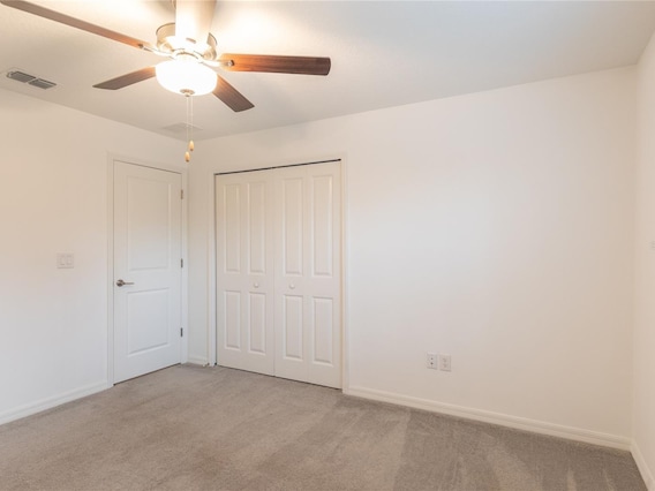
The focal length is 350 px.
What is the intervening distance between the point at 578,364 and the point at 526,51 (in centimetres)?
199

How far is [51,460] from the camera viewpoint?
6.78ft

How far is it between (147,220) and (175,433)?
2.03 meters

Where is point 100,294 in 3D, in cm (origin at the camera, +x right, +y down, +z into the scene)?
(-201, 43, 311)

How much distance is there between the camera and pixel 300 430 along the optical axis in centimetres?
244

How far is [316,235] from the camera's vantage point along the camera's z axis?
324 cm

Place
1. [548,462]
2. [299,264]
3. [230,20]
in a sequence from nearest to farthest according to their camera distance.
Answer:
[230,20] < [548,462] < [299,264]

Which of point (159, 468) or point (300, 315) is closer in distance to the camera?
point (159, 468)

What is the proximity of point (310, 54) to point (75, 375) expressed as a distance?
10.1 ft

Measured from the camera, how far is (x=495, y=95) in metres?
2.56

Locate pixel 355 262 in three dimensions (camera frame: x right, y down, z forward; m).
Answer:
(0.24, 0.14, 3.04)

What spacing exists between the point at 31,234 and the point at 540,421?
154 inches

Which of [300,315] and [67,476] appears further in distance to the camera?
[300,315]

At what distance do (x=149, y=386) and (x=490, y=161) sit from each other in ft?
11.2

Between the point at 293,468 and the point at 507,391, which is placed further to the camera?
the point at 507,391

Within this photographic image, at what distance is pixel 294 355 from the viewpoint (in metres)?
3.36

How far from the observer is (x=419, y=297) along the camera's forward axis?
280 cm

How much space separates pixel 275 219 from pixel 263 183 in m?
0.39

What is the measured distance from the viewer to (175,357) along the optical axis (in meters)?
3.78

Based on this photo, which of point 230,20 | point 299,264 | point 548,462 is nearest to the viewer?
point 230,20

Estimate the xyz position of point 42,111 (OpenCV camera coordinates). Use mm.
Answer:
(-2212, -1040, 2713)

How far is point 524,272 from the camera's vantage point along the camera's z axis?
248 centimetres

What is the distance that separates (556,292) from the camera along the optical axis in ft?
7.86
